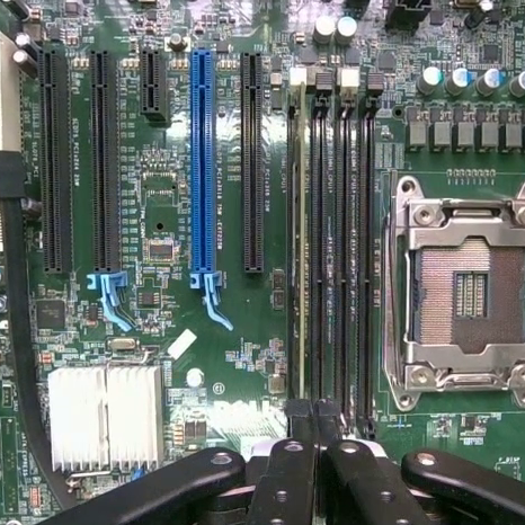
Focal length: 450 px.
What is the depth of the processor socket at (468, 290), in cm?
19.5
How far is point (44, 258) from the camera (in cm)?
18.0
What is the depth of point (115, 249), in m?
0.18
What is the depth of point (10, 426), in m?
0.19
